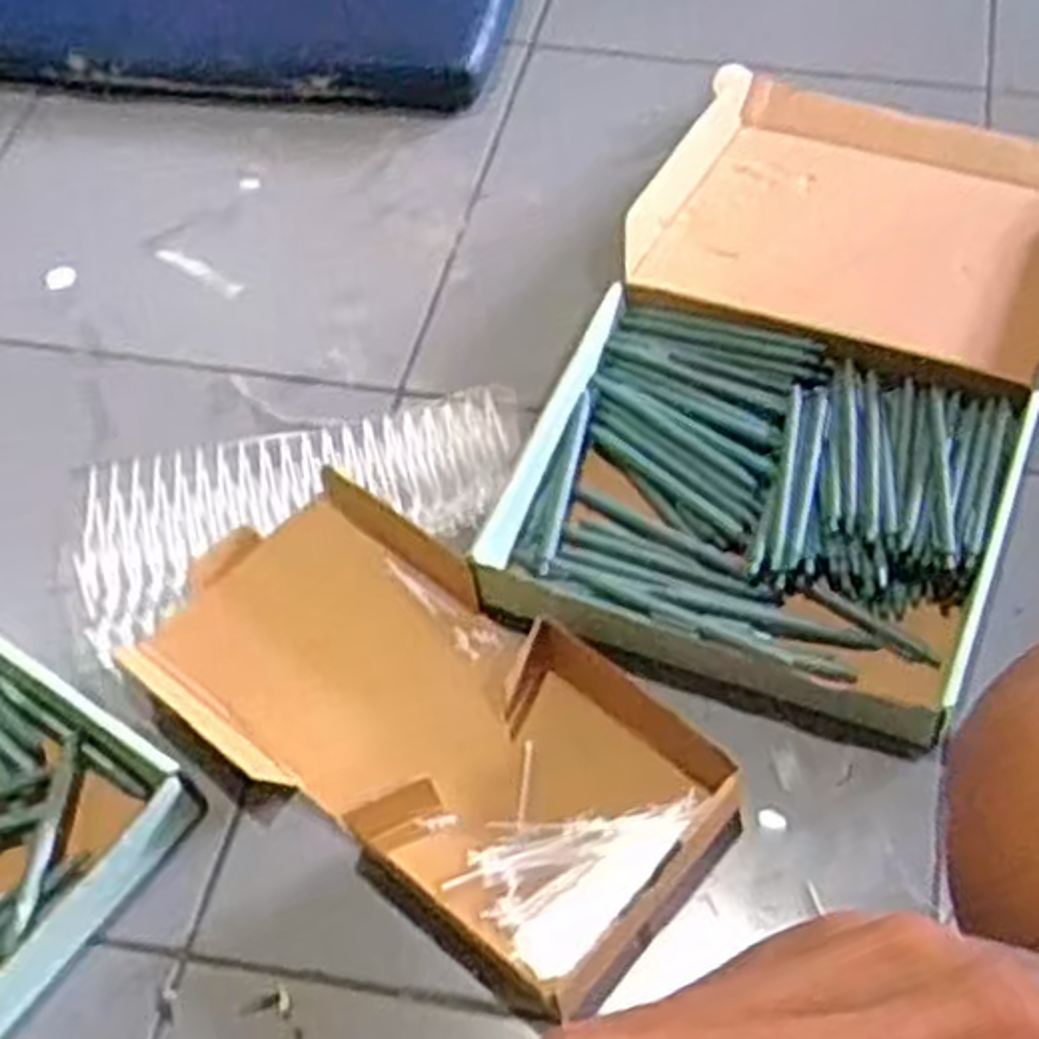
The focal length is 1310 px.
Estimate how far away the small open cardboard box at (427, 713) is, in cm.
78.4
